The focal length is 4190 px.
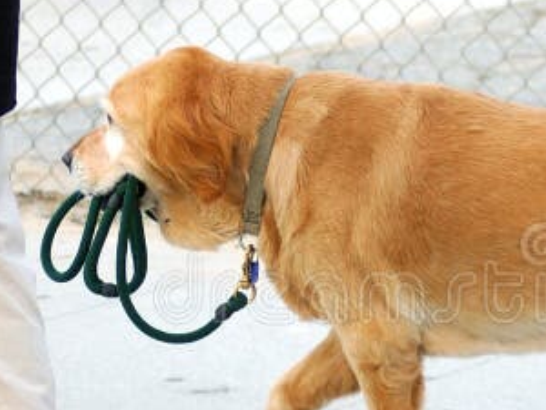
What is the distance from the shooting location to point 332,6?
20318mm

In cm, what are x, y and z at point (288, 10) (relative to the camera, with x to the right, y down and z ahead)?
(7, -93, 2009)

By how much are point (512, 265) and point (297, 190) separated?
482 millimetres

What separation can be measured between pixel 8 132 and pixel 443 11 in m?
3.99

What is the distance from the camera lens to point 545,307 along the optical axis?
29.1 feet

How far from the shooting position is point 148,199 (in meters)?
8.88

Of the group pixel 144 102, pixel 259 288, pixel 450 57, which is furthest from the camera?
pixel 450 57

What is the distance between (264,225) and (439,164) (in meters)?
0.41

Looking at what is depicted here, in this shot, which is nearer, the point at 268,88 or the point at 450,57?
the point at 268,88

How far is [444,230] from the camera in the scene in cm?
881

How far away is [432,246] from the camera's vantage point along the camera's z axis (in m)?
8.82

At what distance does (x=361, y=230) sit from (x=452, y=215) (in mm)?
203

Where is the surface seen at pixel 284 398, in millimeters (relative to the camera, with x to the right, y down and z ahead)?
(26, 428, 9289)

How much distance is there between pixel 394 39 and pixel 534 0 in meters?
1.55

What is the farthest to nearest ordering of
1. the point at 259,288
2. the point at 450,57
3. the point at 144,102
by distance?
1. the point at 450,57
2. the point at 259,288
3. the point at 144,102

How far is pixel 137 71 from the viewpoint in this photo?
8.74 metres

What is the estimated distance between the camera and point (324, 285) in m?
8.81

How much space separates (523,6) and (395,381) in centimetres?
1111

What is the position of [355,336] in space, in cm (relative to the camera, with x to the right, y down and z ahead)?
(18, 28, 886)

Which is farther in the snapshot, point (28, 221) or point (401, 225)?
point (28, 221)

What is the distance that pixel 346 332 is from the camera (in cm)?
886

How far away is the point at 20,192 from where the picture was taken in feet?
48.0

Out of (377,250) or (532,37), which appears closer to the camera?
(377,250)
